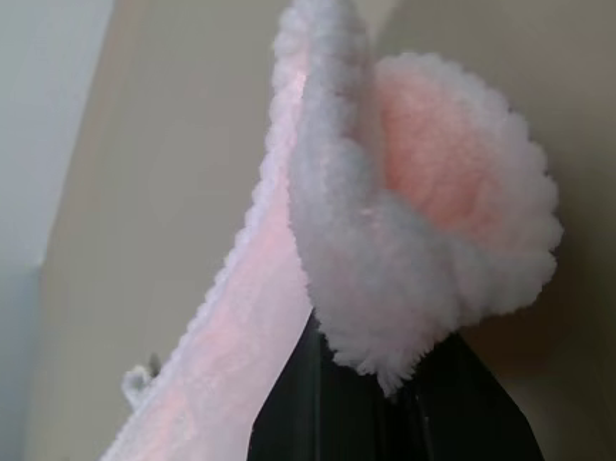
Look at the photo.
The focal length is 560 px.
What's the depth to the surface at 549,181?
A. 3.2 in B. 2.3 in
A
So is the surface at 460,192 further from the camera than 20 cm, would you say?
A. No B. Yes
A
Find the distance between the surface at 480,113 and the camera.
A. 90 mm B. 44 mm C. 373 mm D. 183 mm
A
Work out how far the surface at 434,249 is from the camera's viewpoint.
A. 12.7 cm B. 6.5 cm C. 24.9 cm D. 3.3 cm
B
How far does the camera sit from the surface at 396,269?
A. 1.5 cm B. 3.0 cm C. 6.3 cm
C
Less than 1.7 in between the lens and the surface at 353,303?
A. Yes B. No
B
